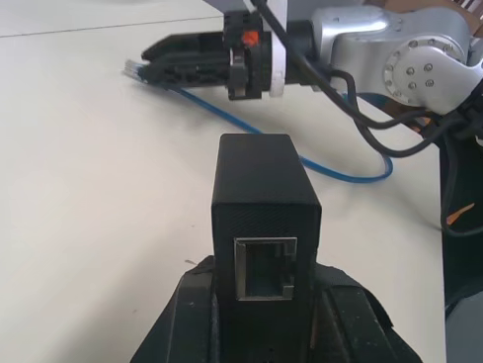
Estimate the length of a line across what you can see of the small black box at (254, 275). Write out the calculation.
Real size ≈ 1.9 cm
Opposite edges: (215, 275), (313, 275)
Apparent size = 313 - 215 = 98 px
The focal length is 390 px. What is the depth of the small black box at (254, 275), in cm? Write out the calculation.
Distance = focal length · real size / apparent size = 390 · 1.9 / 98 = 7.6 cm
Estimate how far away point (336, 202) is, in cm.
34.1
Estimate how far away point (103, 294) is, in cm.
20.4
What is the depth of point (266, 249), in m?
0.07
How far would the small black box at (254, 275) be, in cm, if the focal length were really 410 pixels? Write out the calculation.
Distance = focal length · real size / apparent size = 410 · 1.9 / 98 = 7.9 cm
